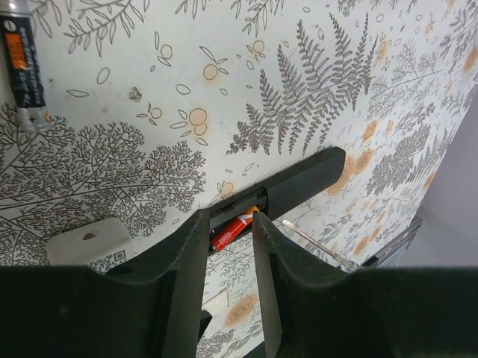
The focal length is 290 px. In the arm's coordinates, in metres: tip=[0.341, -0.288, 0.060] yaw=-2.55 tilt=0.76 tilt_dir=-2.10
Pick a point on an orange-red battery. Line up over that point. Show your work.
Orange-red battery: pixel (225, 238)
Going straight down, the gripper lands at: (186, 183)
Error right in the image ~ 0.017 m
Error up in the image ~ -0.044 m
Image right, in the arm's axes = (cos(yaw), sin(yaw)) = (cos(-2.55), sin(-2.55)) = (-0.830, -0.558)
Image up, in the arm's axes = (-sin(yaw), cos(yaw)) = (0.558, -0.830)
Move = error right * image right + error up * image up = 0.017 * (-0.830, -0.558) + (-0.044) * (0.558, -0.830) = (-0.039, 0.027) m
Target = tip + move = (0.341, -0.288) + (-0.039, 0.027) = (0.302, -0.261) m
Length of the move = sqrt((-0.039)**2 + 0.027**2) = 0.047 m
Lined up to begin with (within 0.02 m)? 0.047 >= 0.02, so no
